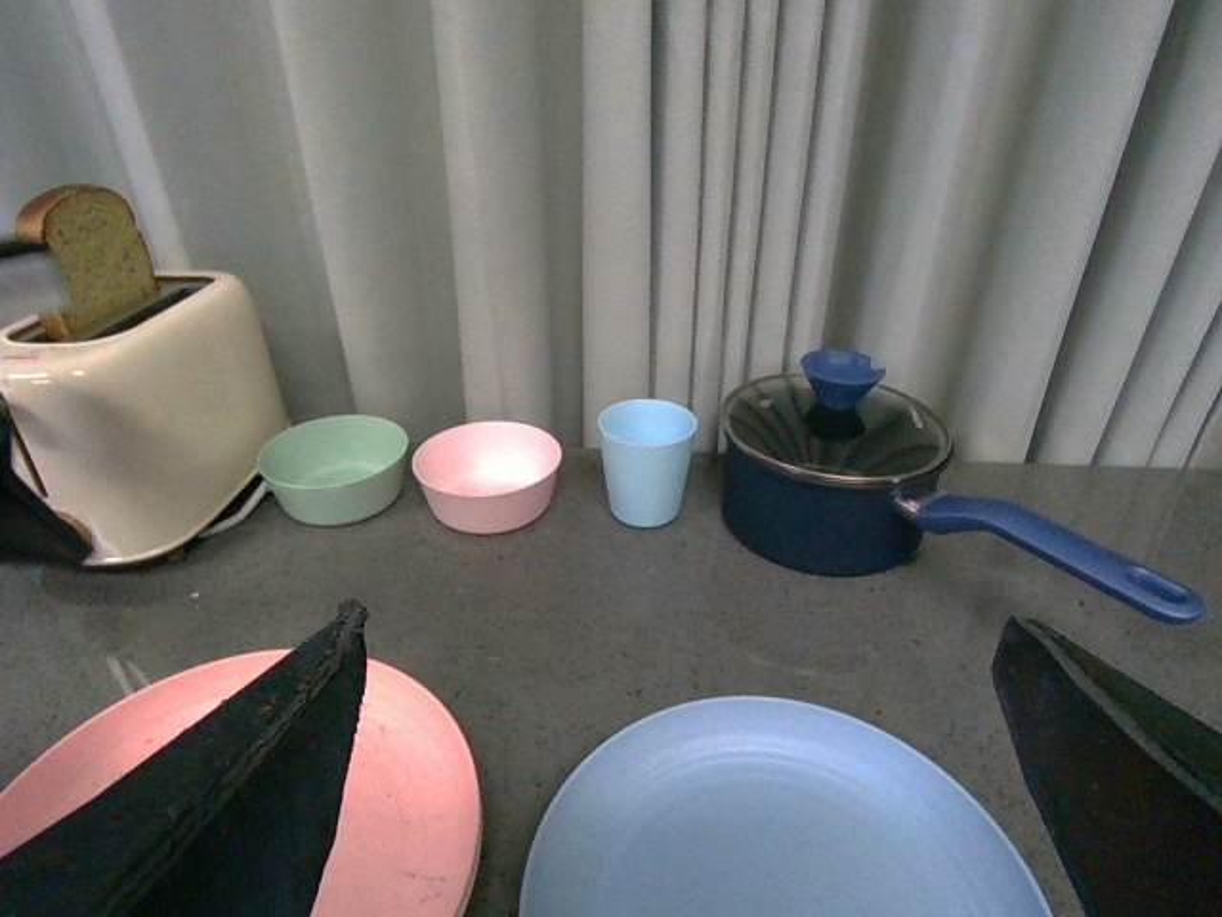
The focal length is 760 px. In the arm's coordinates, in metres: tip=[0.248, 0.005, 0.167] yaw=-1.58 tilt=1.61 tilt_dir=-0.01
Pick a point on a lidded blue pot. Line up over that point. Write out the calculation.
Lidded blue pot: pixel (831, 488)
Where the gripper would land: below the image
Gap right in the image ≈ 0.133 m
Gap up in the image ≈ 0.371 m
Image right, in the arm's axes = (cos(yaw), sin(yaw)) = (cos(-1.58), sin(-1.58)) = (-0.009, -1.000)
Image up, in the arm's axes = (-sin(yaw), cos(yaw)) = (1.000, -0.009)
Move = gap right × image right + gap up × image up = 0.133 × (-0.009, -1.000) + 0.371 × (1.000, -0.009) = (0.370, -0.136) m
Target = tip + move = (0.248, 0.005) + (0.370, -0.136) = (0.618, -0.131) m
Length of the move = √(0.370² + (-0.136)²) = 0.394 m
Lined up already (within 0.02 m)? 0.394 ≥ 0.02, so no
